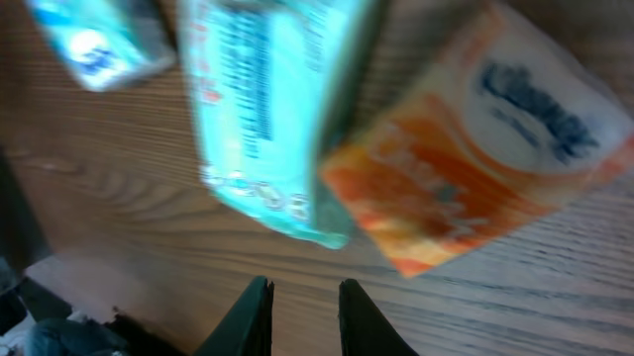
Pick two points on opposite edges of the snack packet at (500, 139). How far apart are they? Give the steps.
Actual size ~ 7.6 cm
Opposite edges: (382, 251), (579, 66)
Size in the image = sqrt((579 - 382)**2 + (251 - 66)**2) = 270 px
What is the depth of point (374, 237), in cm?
11.5
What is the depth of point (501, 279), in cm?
12.6
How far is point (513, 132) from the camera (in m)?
0.078
